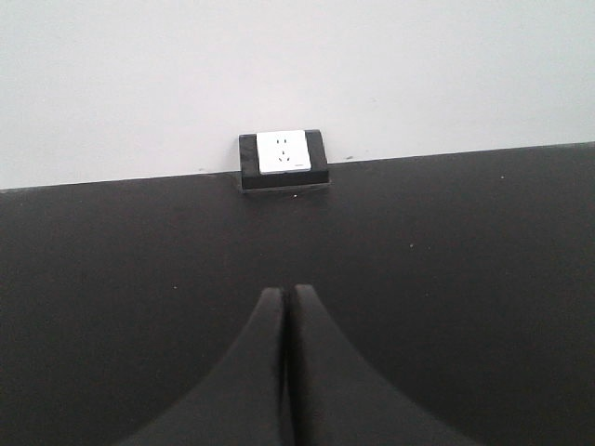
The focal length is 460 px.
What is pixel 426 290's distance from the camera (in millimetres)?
500

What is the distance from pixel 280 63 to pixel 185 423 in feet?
2.445

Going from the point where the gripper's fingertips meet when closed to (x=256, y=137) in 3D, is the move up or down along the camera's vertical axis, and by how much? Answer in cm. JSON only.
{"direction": "up", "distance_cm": 14.3}

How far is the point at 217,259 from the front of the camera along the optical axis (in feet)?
1.874

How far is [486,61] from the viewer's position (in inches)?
31.61

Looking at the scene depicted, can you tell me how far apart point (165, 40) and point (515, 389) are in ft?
2.144

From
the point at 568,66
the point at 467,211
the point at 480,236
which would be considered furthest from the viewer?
the point at 568,66

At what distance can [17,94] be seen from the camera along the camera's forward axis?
731mm

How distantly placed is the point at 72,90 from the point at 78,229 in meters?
0.238

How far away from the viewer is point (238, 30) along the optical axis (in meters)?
0.728

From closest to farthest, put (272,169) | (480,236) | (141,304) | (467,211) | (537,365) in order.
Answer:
(537,365) → (141,304) → (480,236) → (467,211) → (272,169)

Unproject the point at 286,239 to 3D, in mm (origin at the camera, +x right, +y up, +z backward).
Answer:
(-2, -50, -609)

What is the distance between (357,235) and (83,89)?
0.496 m

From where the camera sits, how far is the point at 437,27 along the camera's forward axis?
2.507 feet

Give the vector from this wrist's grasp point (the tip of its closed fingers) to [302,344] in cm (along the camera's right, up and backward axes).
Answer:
(0.2, 0.3, 3.2)

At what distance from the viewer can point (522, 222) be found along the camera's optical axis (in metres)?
0.625

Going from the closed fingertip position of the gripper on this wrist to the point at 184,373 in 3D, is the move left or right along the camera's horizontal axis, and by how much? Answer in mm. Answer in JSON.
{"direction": "left", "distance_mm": 93}

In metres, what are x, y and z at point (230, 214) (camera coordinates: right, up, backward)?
(-0.087, -0.018, -0.681)

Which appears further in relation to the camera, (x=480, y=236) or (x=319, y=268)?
(x=480, y=236)

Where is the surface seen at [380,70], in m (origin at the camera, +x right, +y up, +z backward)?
(0.157, 0.226, -0.787)

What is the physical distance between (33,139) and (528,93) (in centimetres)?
86.7

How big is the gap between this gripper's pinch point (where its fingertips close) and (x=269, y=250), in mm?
468

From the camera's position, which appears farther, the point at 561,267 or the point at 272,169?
the point at 272,169

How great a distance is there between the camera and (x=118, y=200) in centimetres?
74.2

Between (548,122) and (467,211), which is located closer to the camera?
(467,211)

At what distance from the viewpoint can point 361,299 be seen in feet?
1.607

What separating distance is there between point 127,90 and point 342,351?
29.47 inches
